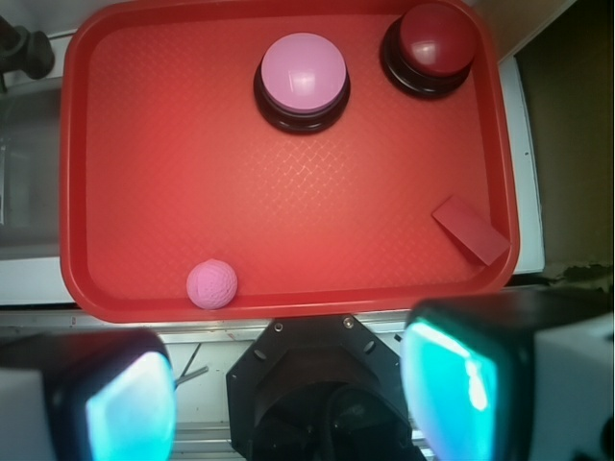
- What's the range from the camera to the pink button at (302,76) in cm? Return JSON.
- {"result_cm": 26.4}
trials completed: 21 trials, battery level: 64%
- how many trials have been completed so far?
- 21 trials
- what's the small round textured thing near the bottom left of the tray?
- it looks like a small textured ball.
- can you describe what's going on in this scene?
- a red tray is seen from above with a pink button, a red button, a small pink ball and a flat red block on it. the gripper's two fingers show at the bottom corners, glowing bluish, and nothing is being held between them.
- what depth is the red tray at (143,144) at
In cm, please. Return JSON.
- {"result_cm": 29.2}
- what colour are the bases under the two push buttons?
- the bases are black.
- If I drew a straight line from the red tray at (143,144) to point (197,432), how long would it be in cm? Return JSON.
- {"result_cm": 27.1}
